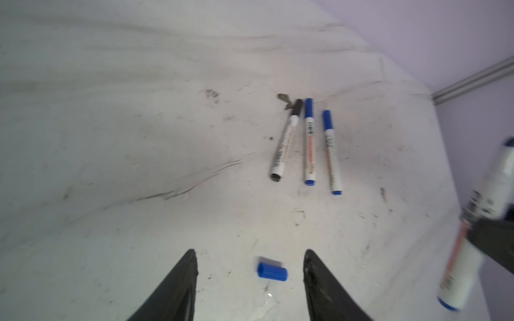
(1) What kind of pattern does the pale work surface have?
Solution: It has a marble-like pattern of irregular darker veins and marks on a pale background.
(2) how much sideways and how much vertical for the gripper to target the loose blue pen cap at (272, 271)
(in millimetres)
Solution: right 24, down 109
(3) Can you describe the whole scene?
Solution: A gripper with two dark fingers is above a pale, marbled surface. Three slim white markers with dark or blue ends lie near each other, and a small blue cap-like piece sits by itself closer to the gripper. Another white and blue marker-like object appears blurred at the right edge.
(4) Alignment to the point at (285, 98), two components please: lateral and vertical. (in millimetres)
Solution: right 58, up 36
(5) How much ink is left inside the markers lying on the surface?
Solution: The photo can't show that.
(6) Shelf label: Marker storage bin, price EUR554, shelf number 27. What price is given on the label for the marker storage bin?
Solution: The label gives a price of EUR554.
